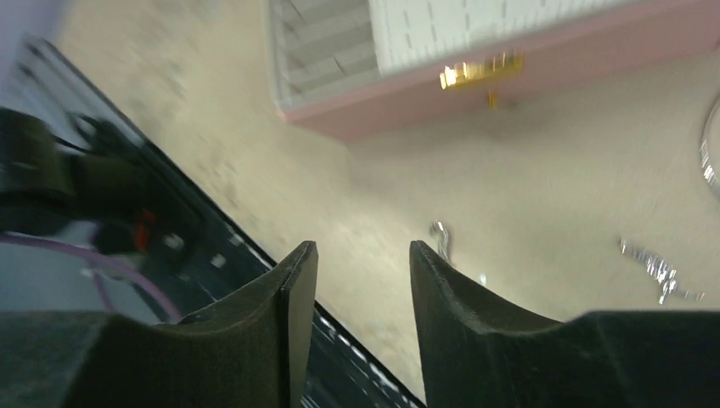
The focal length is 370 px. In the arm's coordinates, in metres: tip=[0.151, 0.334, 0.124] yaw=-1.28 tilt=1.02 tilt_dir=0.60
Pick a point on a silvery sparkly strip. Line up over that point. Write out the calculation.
Silvery sparkly strip: at (660, 269)
Where the gripper would land: (438, 239)
Offset right in the picture: about 0.125 m
Offset up in the picture: about -0.015 m
Picture right, in the arm's axes = (cos(yaw), sin(yaw)) = (cos(-1.28), sin(-1.28)) = (0.287, -0.958)
Picture up, in the arm's axes = (-sin(yaw), cos(yaw)) = (0.958, 0.287)
Move = offset right * picture right + offset up * picture up = 0.125 * (0.287, -0.958) + (-0.015) * (0.958, 0.287) = (0.022, -0.124) m
Target = tip + move = (0.151, 0.334) + (0.022, -0.124) = (0.173, 0.210) m
Distance to move = sqrt(0.022^2 + (-0.124)^2) = 0.126 m
Lined up before the move (within 0.02 m)? 0.126 >= 0.02, so no
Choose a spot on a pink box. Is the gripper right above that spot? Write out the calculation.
Pink box: at (343, 101)
Where the gripper would land: (438, 239)
Offset right in the picture: about -0.031 m
Offset up in the picture: about 0.076 m
Picture right, in the arm's axes = (cos(yaw), sin(yaw)) = (cos(-1.28), sin(-1.28)) = (0.287, -0.958)
Picture up, in the arm's axes = (-sin(yaw), cos(yaw)) = (0.958, 0.287)
Move = offset right * picture right + offset up * picture up = -0.031 * (0.287, -0.958) + 0.076 * (0.958, 0.287) = (0.064, 0.052) m
Target = tip + move = (0.151, 0.334) + (0.064, 0.052) = (0.215, 0.386) m
Distance to move = sqrt(0.064^2 + 0.052^2) = 0.082 m
Lined up (within 0.02 m)? 0.082 >= 0.02, so no
